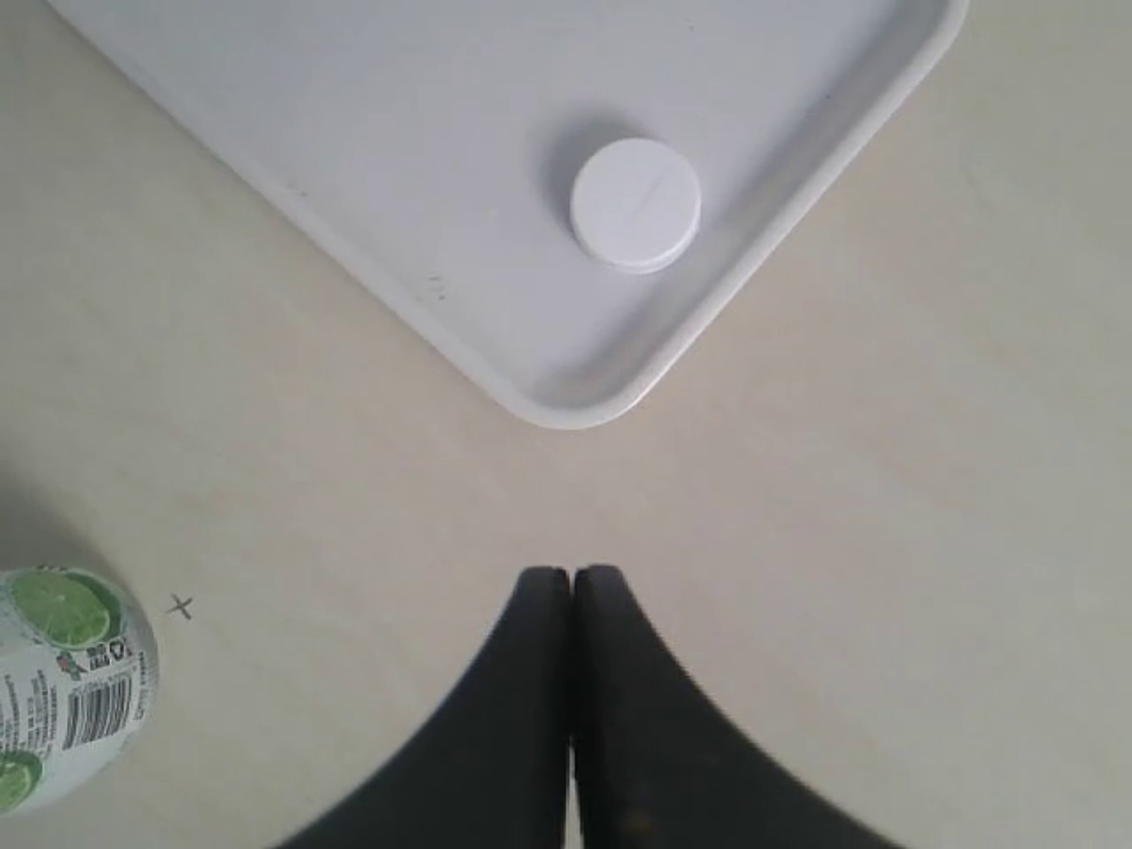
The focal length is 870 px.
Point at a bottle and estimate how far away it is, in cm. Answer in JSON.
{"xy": [76, 637], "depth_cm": 26.3}
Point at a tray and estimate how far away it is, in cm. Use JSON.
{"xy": [421, 133], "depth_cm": 28.8}
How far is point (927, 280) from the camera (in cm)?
26.7
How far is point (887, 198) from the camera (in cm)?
27.0
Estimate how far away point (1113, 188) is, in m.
0.263
